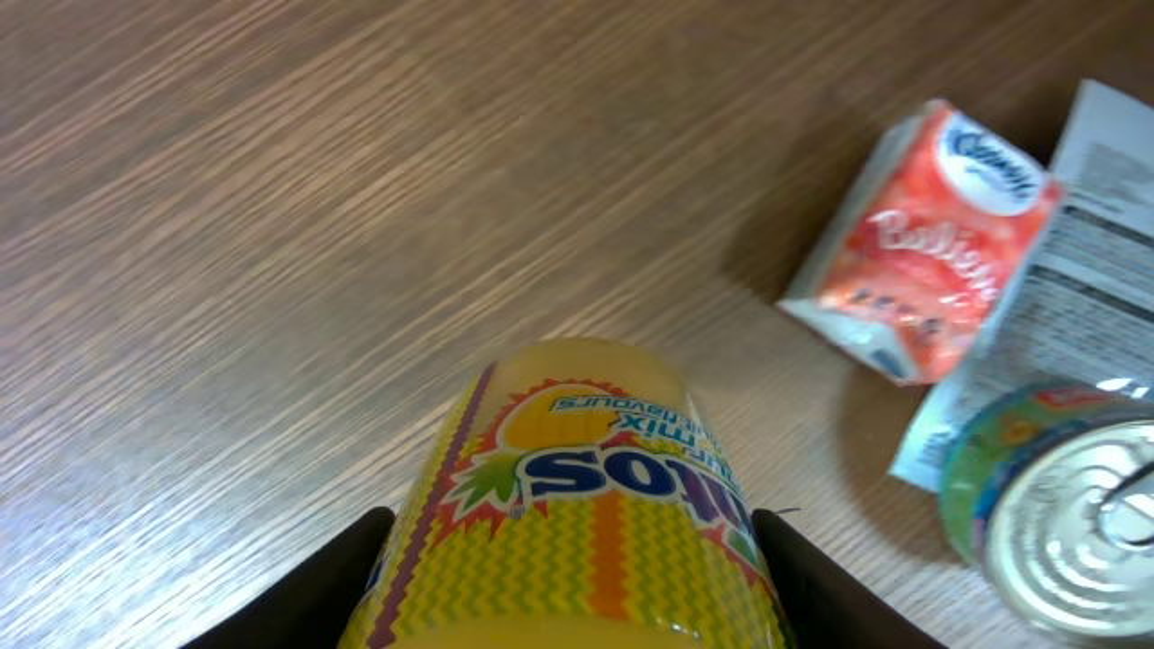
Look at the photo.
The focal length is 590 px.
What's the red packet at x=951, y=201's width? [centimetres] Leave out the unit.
5.2
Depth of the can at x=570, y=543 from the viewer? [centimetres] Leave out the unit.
6.7
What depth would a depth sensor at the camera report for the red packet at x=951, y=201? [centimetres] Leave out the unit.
17.0
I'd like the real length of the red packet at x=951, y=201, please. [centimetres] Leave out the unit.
7.6
